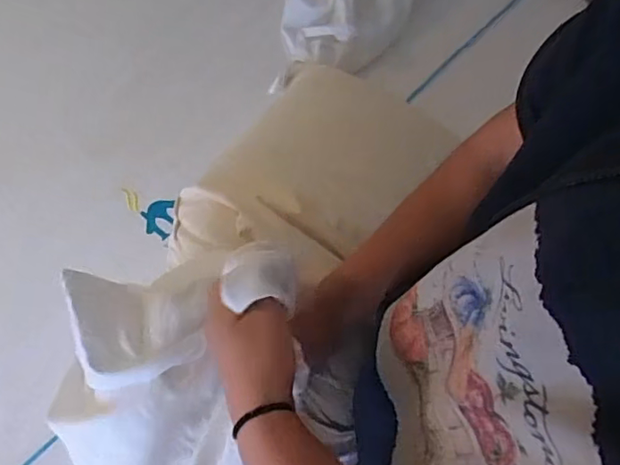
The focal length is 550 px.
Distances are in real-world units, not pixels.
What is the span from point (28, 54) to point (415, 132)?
65.3 cm

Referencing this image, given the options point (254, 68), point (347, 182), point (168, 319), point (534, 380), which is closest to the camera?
point (534, 380)

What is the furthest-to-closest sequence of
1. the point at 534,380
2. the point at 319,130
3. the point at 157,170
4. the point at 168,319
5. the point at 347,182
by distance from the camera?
1. the point at 157,170
2. the point at 319,130
3. the point at 347,182
4. the point at 168,319
5. the point at 534,380

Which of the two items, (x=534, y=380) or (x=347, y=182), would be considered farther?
(x=347, y=182)

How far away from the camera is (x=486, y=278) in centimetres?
30.9

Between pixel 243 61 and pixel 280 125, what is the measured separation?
301 mm

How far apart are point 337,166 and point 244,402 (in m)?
0.398

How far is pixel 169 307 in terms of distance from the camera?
466mm

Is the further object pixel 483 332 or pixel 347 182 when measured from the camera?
pixel 347 182

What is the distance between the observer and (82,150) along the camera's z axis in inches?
34.55

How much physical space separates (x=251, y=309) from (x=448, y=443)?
153mm

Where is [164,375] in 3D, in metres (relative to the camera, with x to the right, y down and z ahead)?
(-0.123, 0.120, 0.458)

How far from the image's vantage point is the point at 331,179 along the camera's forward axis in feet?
2.221

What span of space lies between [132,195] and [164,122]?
0.141m

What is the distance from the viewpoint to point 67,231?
872 millimetres

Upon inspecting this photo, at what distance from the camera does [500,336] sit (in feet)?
0.916

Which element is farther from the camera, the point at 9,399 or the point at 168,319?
the point at 9,399

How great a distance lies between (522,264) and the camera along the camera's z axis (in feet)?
0.904

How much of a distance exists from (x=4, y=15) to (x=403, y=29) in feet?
2.263

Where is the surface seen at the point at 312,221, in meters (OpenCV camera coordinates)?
(0.002, -0.012, 0.610)

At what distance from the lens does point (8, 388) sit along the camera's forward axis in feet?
2.603

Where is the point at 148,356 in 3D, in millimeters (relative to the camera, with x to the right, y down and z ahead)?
(-133, 102, 445)

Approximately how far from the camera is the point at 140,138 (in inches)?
35.70
